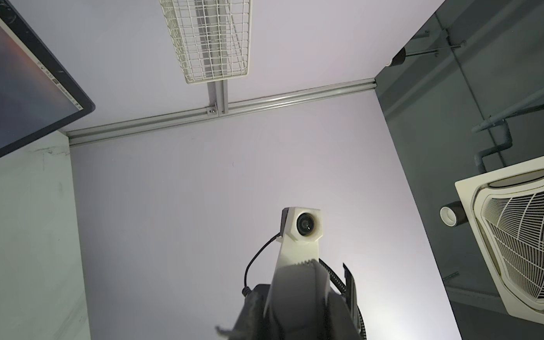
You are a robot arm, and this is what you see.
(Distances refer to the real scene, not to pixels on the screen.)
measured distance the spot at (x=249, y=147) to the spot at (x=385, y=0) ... 51 cm
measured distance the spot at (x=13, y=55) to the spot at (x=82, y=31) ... 25 cm
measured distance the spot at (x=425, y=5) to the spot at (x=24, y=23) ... 74 cm
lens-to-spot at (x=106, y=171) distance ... 75 cm
